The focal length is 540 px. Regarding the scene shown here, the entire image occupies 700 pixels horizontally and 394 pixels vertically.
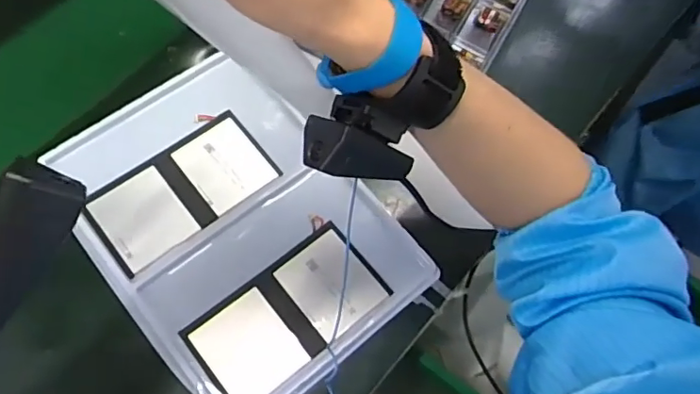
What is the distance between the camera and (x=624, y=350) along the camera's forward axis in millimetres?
304

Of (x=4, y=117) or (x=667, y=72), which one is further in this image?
(x=667, y=72)

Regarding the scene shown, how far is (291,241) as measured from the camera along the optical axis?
513 millimetres

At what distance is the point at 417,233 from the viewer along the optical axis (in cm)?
51.9

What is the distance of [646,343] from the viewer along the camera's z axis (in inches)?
12.00

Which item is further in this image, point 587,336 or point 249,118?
point 249,118

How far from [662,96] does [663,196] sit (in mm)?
135

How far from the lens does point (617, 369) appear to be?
0.289 metres

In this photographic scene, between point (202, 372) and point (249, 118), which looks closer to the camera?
point (202, 372)

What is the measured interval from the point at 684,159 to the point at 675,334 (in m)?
0.504

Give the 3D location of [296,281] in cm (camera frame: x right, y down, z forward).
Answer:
(-5.0, 7.8, 49.6)

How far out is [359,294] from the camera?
0.494 metres

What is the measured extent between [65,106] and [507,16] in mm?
485

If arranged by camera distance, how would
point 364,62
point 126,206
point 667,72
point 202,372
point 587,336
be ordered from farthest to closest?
1. point 667,72
2. point 126,206
3. point 202,372
4. point 587,336
5. point 364,62

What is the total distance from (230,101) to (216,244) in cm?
15.3

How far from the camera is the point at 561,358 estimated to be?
31.7 cm

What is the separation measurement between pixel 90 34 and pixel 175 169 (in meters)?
0.203

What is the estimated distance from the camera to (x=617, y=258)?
0.319 metres

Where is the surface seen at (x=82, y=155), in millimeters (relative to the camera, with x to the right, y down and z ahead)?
(-256, -40, 505)

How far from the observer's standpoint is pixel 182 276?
0.482m

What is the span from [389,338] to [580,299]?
197 mm

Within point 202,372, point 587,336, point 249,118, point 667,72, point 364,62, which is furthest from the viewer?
point 667,72

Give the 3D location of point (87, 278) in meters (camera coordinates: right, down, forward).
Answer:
(-0.234, 0.072, 0.466)
